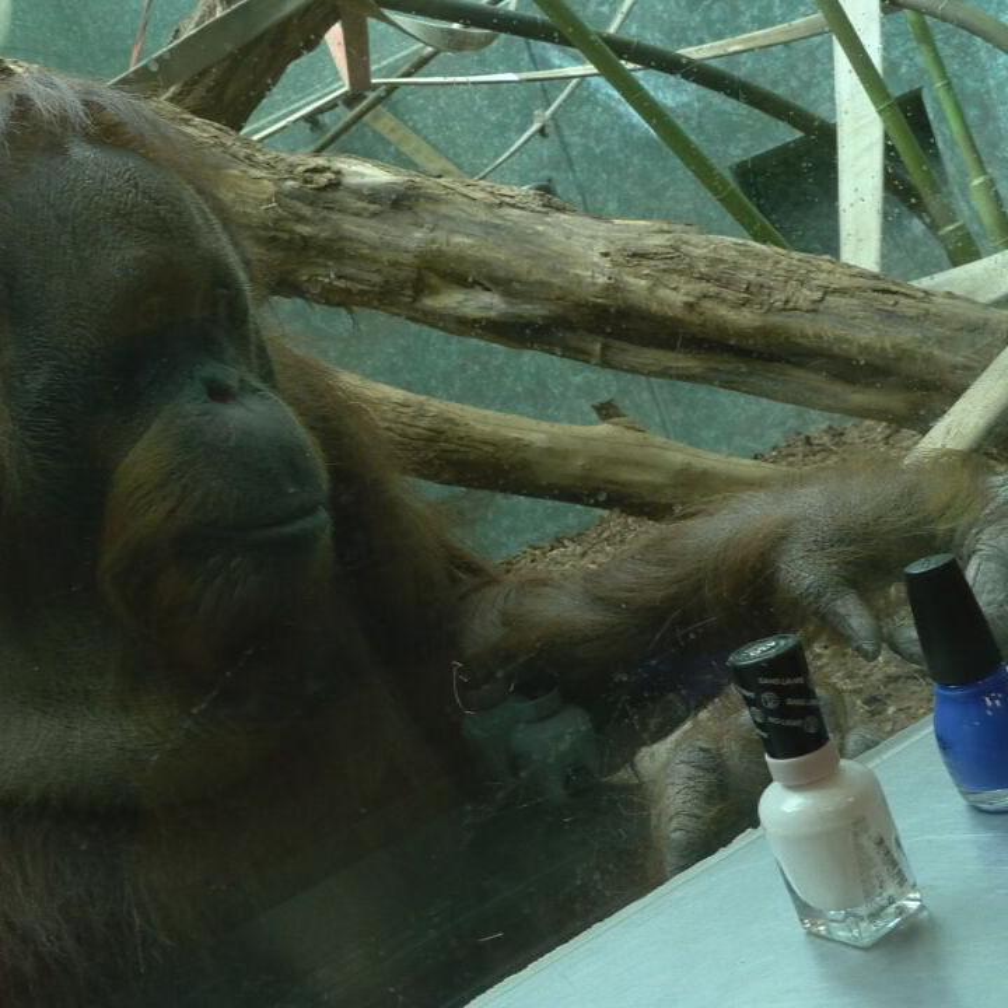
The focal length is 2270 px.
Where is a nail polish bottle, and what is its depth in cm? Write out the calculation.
Location: (821, 805)
Endpoints: (756, 643), (874, 942)
Size in pixels = √((874 − 756)² + (942 − 643)²) = 321 px
Actual size ≈ 8.0 cm
Distance = focal length × actual size ÷ size in pixels = 2270 × 8.0 ÷ 321 = 56.6 cm
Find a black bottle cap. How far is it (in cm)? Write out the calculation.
Location: (949, 622)
Endpoints: (924, 557), (973, 682)
Size in pixels = √((973 − 924)² + (682 − 557)²) = 134 px
Actual size ≈ 3.5 cm
Distance = focal length × actual size ÷ size in pixels = 2270 × 3.5 ÷ 134 = 59.3 cm
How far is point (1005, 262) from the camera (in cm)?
86.9
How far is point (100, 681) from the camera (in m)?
0.736
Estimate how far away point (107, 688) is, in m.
0.736
